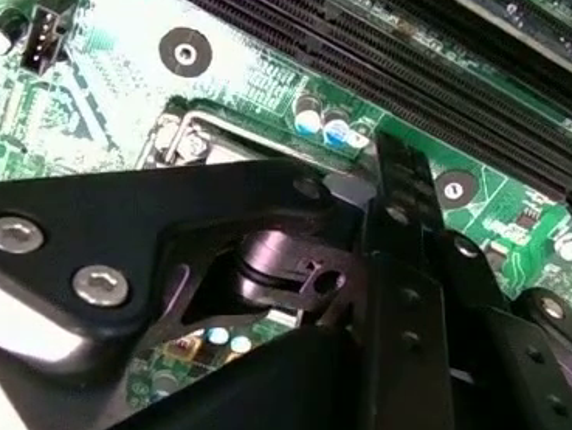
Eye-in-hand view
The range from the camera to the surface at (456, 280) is 11.1 cm.
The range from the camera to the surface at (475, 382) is 9.2 cm.
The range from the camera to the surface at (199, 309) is 10.7 cm.
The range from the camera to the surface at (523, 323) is 9.9 cm.
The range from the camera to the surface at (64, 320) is 6.8 cm.
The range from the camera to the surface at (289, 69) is 14.3 cm.
